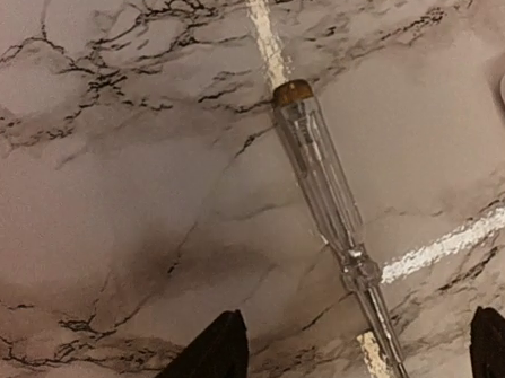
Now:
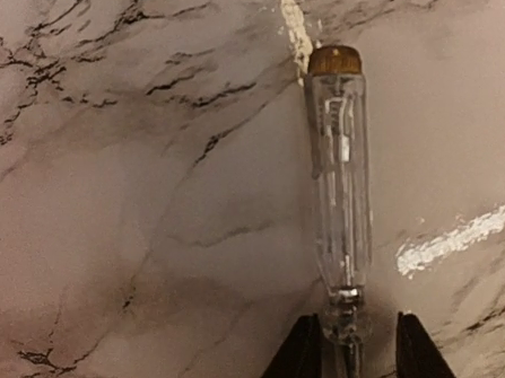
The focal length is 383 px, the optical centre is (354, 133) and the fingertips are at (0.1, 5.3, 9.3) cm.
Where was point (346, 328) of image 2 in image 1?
[360, 277]
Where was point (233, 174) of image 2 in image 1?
[265, 164]
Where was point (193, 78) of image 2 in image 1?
[235, 91]
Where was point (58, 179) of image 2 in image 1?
[115, 167]
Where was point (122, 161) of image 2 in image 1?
[175, 153]
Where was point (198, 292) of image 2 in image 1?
[233, 257]
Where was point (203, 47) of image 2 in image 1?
[243, 69]
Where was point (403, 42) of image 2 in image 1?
[391, 70]
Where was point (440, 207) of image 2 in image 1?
[416, 192]
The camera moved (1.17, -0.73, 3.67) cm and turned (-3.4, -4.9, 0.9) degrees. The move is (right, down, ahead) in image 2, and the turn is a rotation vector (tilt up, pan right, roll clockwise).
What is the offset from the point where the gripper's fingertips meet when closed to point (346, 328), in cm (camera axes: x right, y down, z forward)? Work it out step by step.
In image 1: (360, 277)
Lens distortion: too large to triangulate
Depth by eye ≈ 9.4 cm
Right of the camera ≈ -0.2 cm
Down from the camera ≈ 5.3 cm
From the fingertips = (right, down, depth) − fingertips = (-0.2, 5.3, 9.4) − (0.1, 5.3, 9.3) = (-0.3, 0.0, 0.1) cm
Is that point where the fingertips would close? yes
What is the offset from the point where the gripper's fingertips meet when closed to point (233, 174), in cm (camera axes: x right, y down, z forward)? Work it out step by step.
In image 1: (265, 164)
Lens distortion: small
Corrected for the turn = (265, 164) rotated by (3.4, 4.9, -0.9) degrees = (299, 142)
Parallax in x = 299 − 233 = 66 px
Pixels from centre = 299 − 354 = -55 px
Depth = (focal length × move right − pixels from centre × move ahead) ÷ parallax = (383 × 1.17 − (-55) × 3.67) ÷ 66 = (448.11 − (-201.85)) ÷ 66 = 649.96 ÷ 66 = 9.8 cm
Right of the camera ≈ -3.3 cm
Down from the camera ≈ 1.1 cm
From the fingertips = (right, down, depth) − fingertips = (-3.3, 1.1, 9.8) − (0.1, 5.3, 9.3) = (-3.4, -4.2, 0.5) cm
Is that point where the fingertips would close? no
